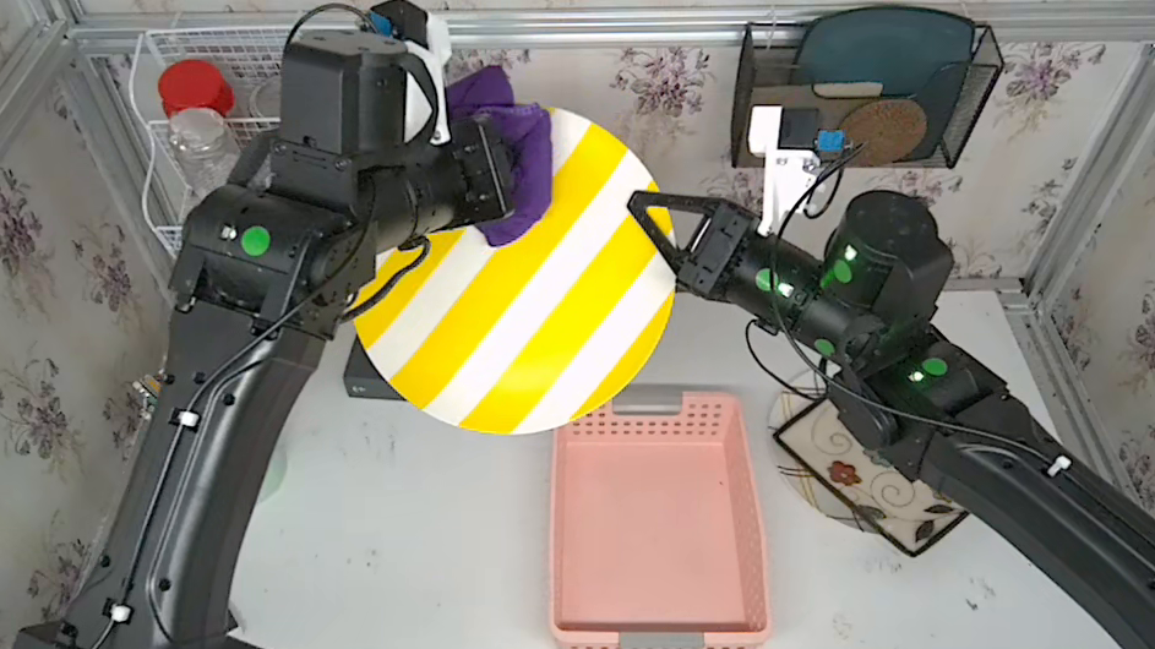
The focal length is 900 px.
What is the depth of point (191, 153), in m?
0.861
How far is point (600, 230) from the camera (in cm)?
67.6
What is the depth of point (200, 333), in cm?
44.2
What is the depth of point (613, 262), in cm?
67.4
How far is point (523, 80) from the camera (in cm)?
105.1
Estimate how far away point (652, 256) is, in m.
0.669
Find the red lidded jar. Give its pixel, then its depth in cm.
(181, 85), 92.8 cm
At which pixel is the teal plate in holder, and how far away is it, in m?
(906, 55), 0.939 m
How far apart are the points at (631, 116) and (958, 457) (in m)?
0.688
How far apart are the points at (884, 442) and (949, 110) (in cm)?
57.8
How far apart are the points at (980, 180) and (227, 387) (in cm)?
103.6
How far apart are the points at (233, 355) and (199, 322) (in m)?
0.028
